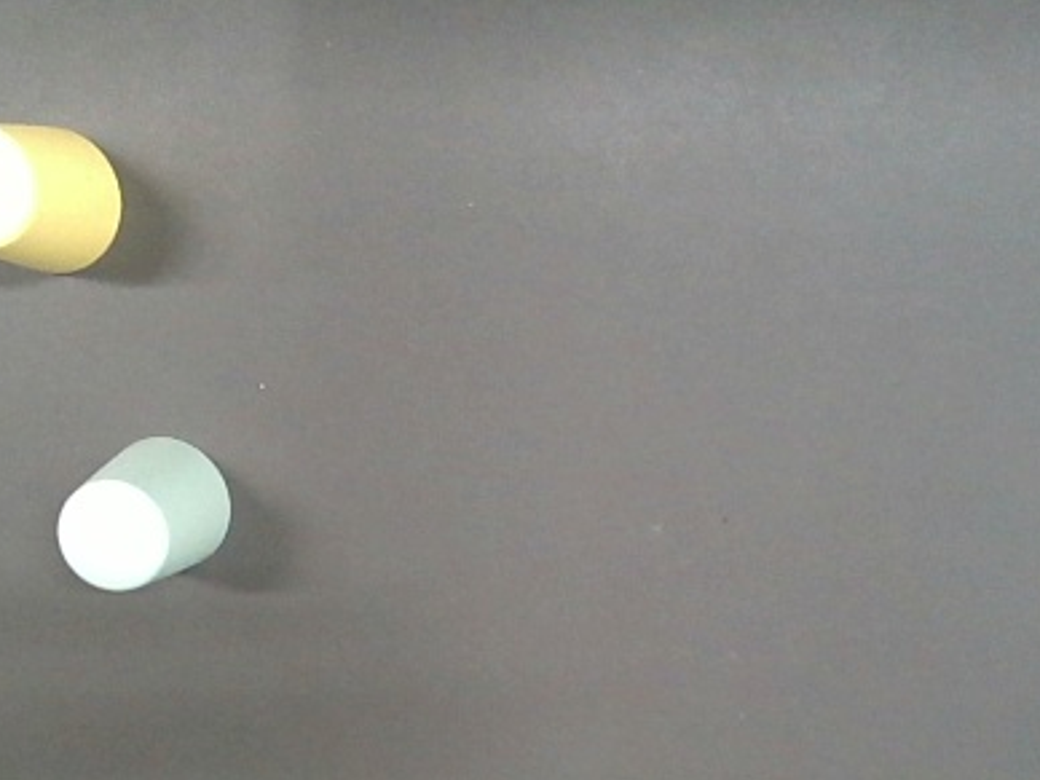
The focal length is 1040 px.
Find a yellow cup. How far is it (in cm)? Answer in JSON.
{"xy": [28, 197], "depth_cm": 48.0}
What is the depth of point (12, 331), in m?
0.579
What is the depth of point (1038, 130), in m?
0.520
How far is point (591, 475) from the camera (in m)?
0.577
